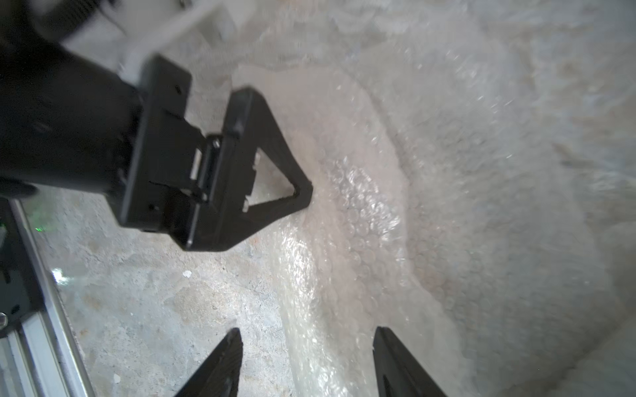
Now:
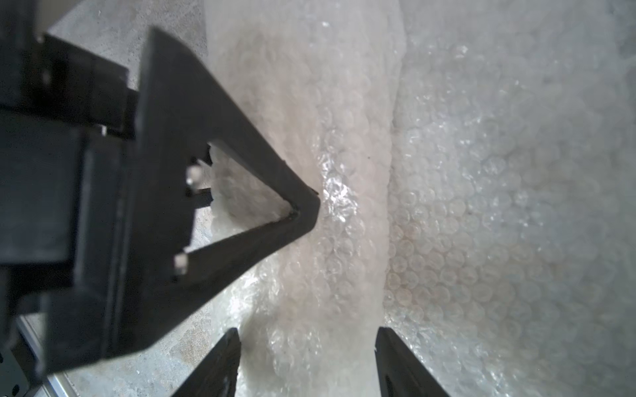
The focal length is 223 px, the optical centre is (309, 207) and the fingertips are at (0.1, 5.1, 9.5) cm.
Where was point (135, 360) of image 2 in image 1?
[132, 304]
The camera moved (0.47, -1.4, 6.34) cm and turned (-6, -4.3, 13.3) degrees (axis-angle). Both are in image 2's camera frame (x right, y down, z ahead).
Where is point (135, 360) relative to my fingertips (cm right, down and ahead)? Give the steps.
In image 1: (132, 304)
Lens distortion: small
Corrected for the turn = (132, 304) rotated by (6, 4.3, -13.3) degrees = (186, 306)
Shift in y = 306 - 360 = -54 px
Pixels from centre = 306 - 207 = 99 px
Depth = (focal length * move down - pixels from centre * move ahead) / shift = (223 * (-1.4) - 99 * 6.34) / (-54) = (-312.2 - 627.66) / (-54) = -939.86 / (-54) = 17.4 cm
Right of the camera ≈ -13.6 cm
Down from the camera ≈ 11.2 cm
From the fingertips = (right, down, depth) - fingertips = (-13.6, 11.2, 17.4) - (0.1, 5.1, 9.5) = (-13.7, 6.1, 7.9) cm
Between the fingers? no
